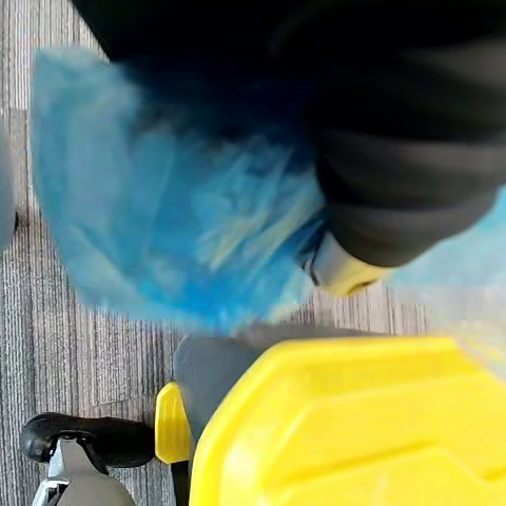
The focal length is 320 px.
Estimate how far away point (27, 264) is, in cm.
50.0
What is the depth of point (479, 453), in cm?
22.9
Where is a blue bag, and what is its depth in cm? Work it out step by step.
Pixel: (175, 185)
Edges: (162, 318), (185, 62)
Span in pixels = √((185 − 162)² + (318 − 62)²) = 257 px
True span ≈ 7.5 cm
Depth = focal length × true span / span in pixels = 320 × 7.5 / 257 = 9.3 cm
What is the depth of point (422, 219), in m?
0.06
